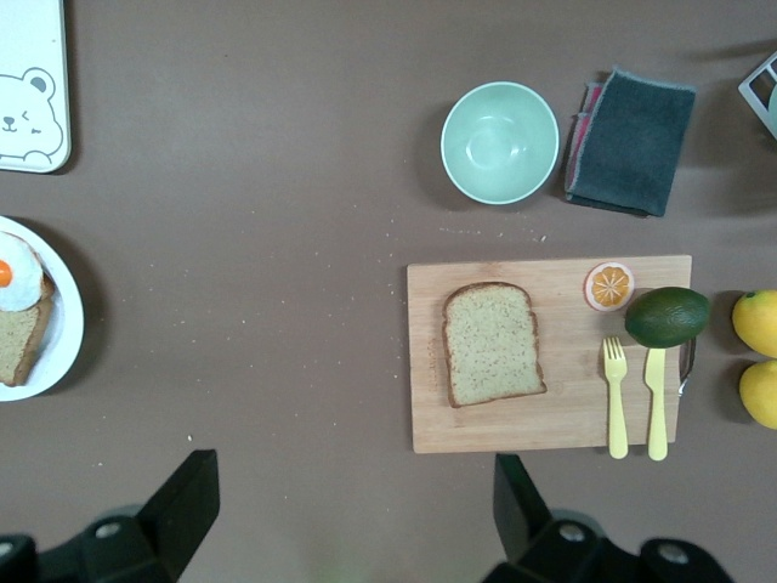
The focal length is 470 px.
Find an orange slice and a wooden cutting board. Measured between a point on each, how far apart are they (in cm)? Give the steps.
Orange slice: at (611, 286), depth ≈ 54.0 cm
Wooden cutting board: at (562, 418), depth ≈ 57.9 cm
Gap across the image ≈ 16.8 cm
Depth gap = 57.9 - 54.0 = 3.9 cm
Total distance = √(gap across the image² + depth gap²) = √(16.8² + 3.9²) = 17.2 cm
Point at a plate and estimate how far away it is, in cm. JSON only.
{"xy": [63, 337], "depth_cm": 54.9}
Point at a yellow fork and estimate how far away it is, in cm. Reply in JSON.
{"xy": [616, 367], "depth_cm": 55.3}
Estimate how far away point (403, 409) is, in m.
0.592
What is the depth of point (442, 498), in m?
0.616
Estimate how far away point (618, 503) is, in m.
0.613
